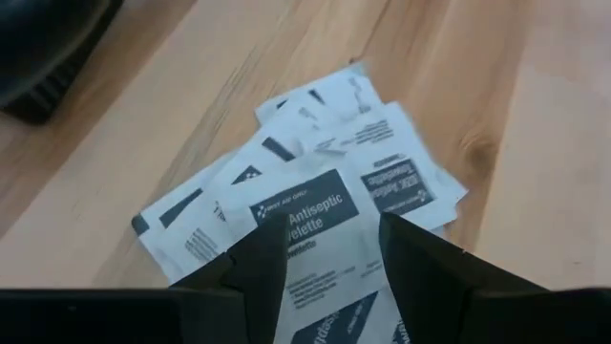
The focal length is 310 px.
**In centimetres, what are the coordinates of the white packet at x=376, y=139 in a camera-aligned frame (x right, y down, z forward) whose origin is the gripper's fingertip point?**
2.1, -3.5, 3.0

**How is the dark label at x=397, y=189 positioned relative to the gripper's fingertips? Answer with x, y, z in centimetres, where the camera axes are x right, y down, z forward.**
2.8, -1.3, 2.1

